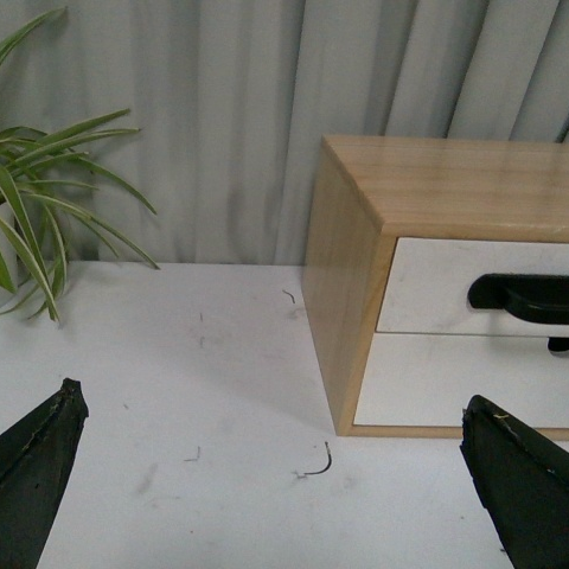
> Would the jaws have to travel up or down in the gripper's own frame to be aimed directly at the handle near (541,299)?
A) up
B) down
B) down
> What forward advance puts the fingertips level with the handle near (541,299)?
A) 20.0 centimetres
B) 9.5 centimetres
A) 20.0 centimetres
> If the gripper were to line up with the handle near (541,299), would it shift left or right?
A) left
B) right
B) right
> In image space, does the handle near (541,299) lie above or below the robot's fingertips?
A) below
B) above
B) above
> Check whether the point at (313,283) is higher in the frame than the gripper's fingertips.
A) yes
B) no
A) yes
